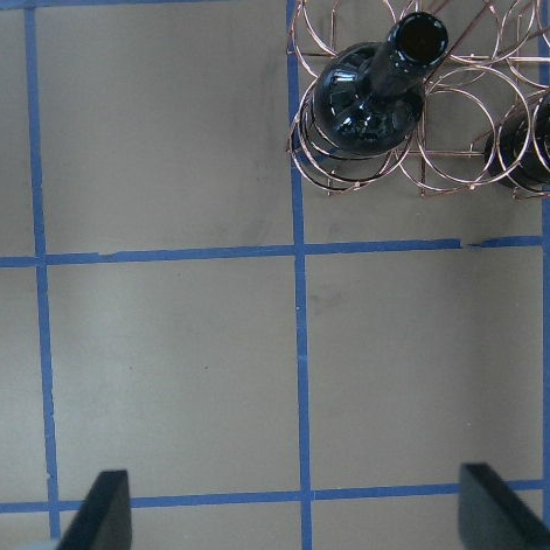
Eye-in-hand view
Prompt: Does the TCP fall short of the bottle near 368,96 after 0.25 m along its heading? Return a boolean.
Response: false

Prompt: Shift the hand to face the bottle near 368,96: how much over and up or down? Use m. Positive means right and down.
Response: 0.057, -0.152

